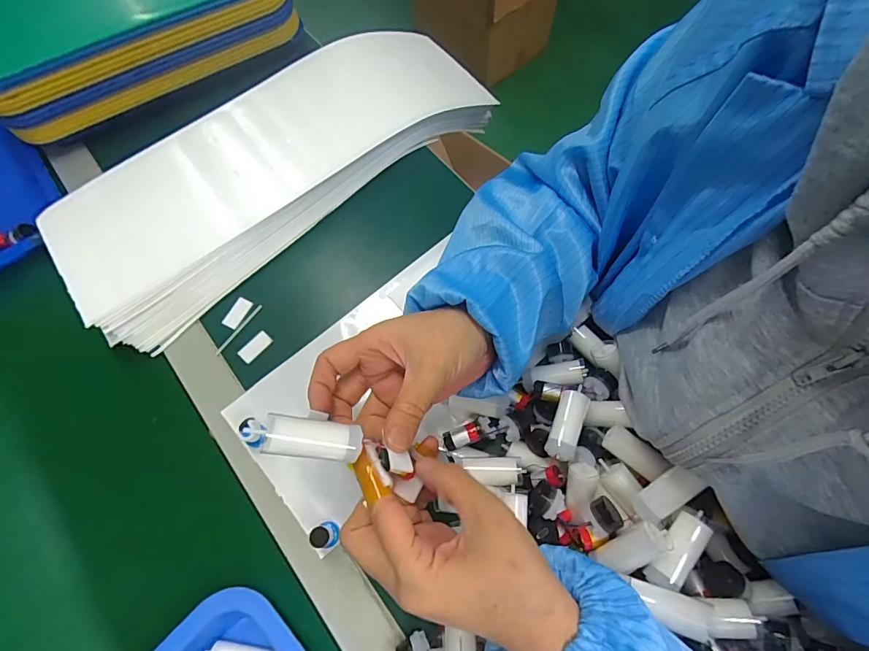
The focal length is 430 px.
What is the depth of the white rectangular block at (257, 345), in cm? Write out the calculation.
Opposite edges: (241, 360), (268, 335)
Physical size: about 3.4 cm
Apparent size = sqrt((268 - 241)^2 + (360 - 335)^2) = 37 px
Depth = focal length * physical size / apparent size = 430 * 3.4 / 37 = 39.5 cm
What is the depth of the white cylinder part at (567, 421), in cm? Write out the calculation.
Opposite edges: (578, 390), (557, 460)
Physical size: about 5.4 cm
Apparent size = sqrt((578 - 557)^2 + (460 - 390)^2) = 73 px
Depth = focal length * physical size / apparent size = 430 * 5.4 / 73 = 31.8 cm
